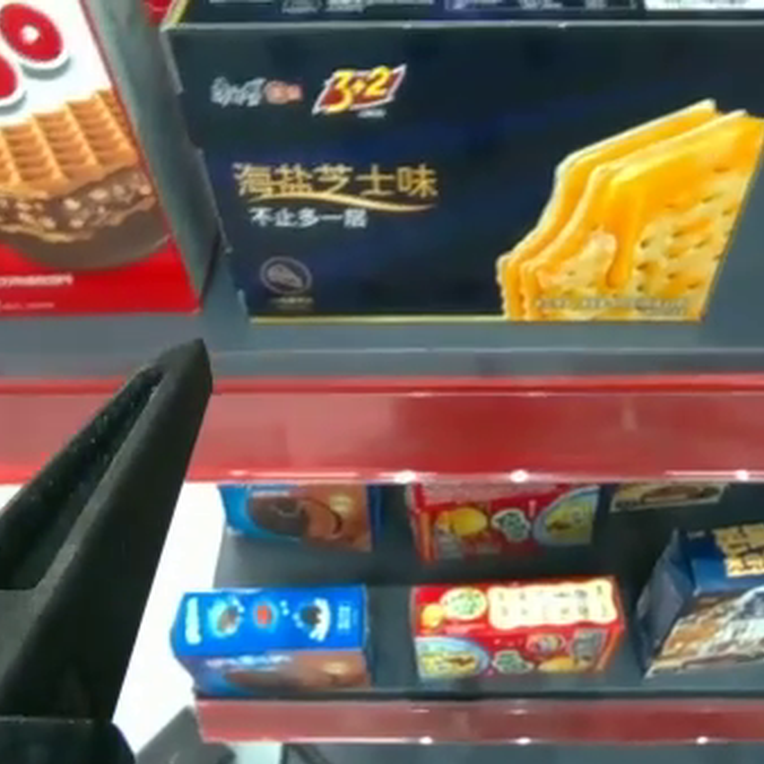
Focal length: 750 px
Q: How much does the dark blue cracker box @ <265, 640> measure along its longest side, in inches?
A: 4.7 in
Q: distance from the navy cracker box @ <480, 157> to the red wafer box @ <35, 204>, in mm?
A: 114 mm
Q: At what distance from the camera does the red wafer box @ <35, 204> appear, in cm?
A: 18.8 cm
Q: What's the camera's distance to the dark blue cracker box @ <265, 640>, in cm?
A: 44.5 cm
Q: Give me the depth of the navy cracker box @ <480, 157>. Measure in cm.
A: 16.6 cm
